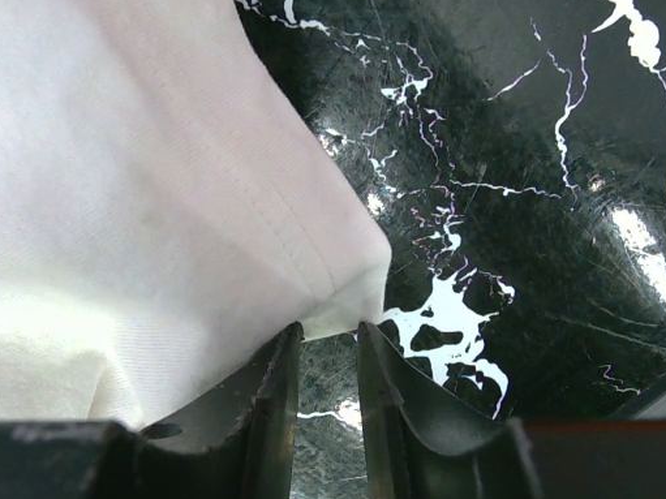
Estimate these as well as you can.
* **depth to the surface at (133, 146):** 105 millimetres
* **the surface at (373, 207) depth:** 141 millimetres
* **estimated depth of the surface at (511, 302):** 165 millimetres
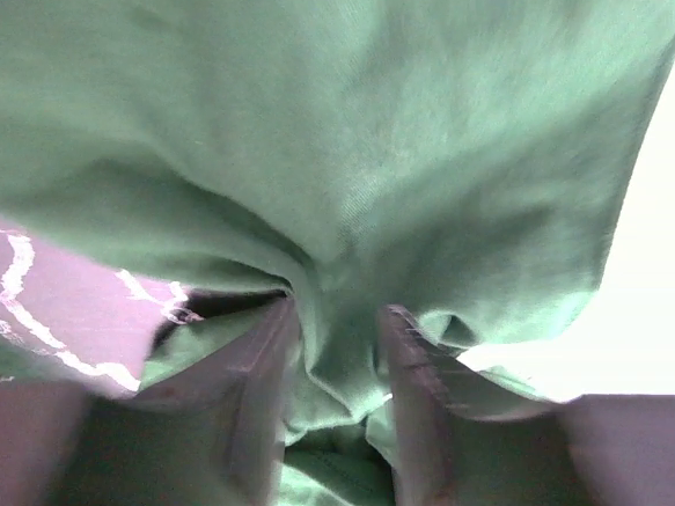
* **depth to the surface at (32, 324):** 188 millimetres
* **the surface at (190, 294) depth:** 185 millimetres
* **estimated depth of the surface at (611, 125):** 140 millimetres
